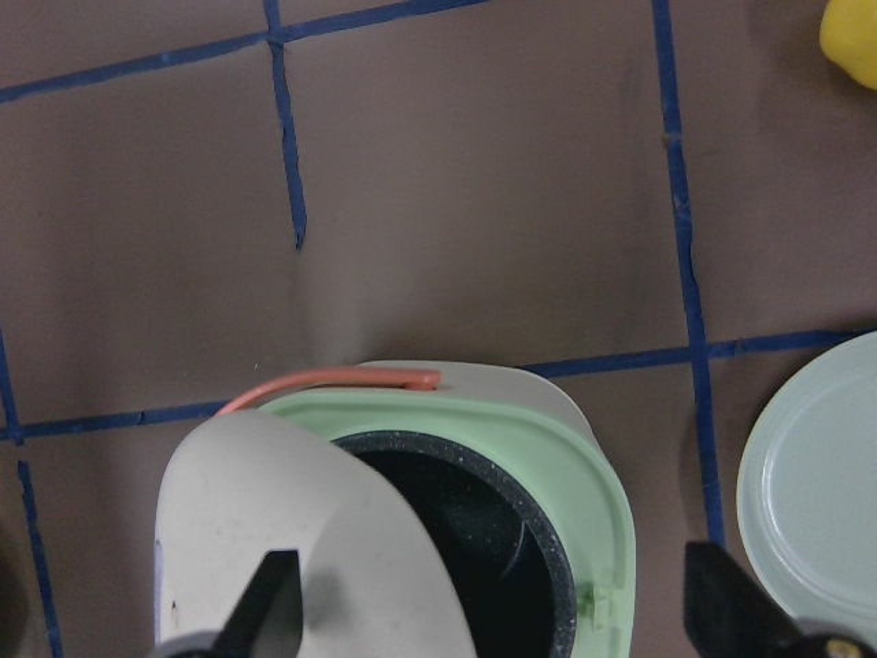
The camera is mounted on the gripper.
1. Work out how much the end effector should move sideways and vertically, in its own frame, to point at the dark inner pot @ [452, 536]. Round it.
left: 1 cm and down: 8 cm
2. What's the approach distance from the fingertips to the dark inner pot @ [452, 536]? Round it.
21 cm
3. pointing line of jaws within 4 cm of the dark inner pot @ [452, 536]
no
